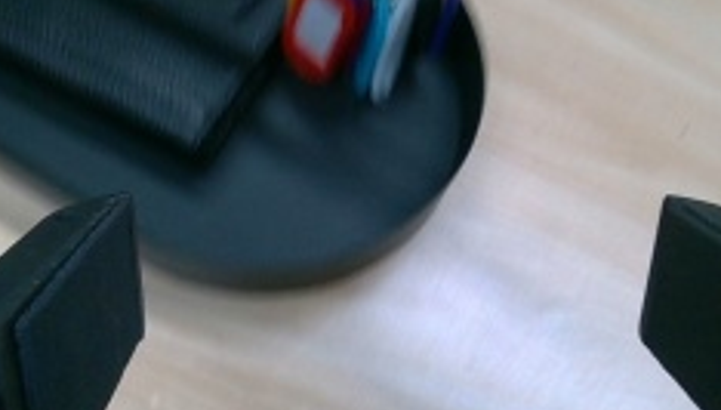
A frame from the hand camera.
1. Estimate depth: the point at <35, 300>.
Approx. 6.9 centimetres.
2. If you stretched a string from the point at <639, 288> straight to the point at <35, 300>, how long would it be?
Approx. 21.7 centimetres.
3. Estimate the distance from the camera to the point at <124, 134>.
Approx. 22.8 centimetres.
4. How far does the point at <124, 134> sit from the point at <32, 282>?
Approx. 16.6 centimetres.
